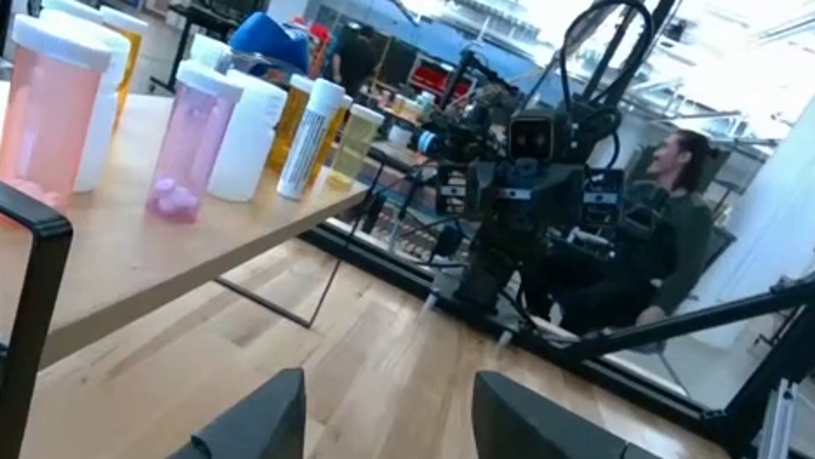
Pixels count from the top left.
Query: If the hand keeps moving straight where it points, how far until the fingertips are level with the white cap at (x=53, y=40)? Use a full sentence.
Result: Only counting the approach direction, the white cap at (x=53, y=40) is forward of the fingertip plane by 7.0 cm.
Query: Would the hand remain short of the white bottle at (x=249, y=136) following a 30 cm forward move along its axis? Answer yes or no.
Result: No
Query: What's the tool-frame vertical offset between the gripper's line and the white bottle at (x=249, y=136)? Use a full sentence.
Result: Relative to where the jaws point in the wrist view, the white bottle at (x=249, y=136) is 3.6 cm up.
Query: how far to strafe and how far to raise or lower to aim at the white cap at (x=53, y=40)
Use a full sentence.
Result: You point straight at the white cap at (x=53, y=40) after moving 9.1 cm left and 7.0 cm up.
Query: To line the tool tip up with the pink bottle at (x=207, y=96), do you move up or down in the image? Use a full sentence.
Result: In image space, the end effector points at the pink bottle at (x=207, y=96) after moving up.
Query: What is the remaining forward travel for the fingers to reach the pink bottle at (x=207, y=96)? Use a full sentence.
Result: Ignoring sideways offset, the pink bottle at (x=207, y=96) is ahead of the fingertips along the tool axis by 13.2 cm.
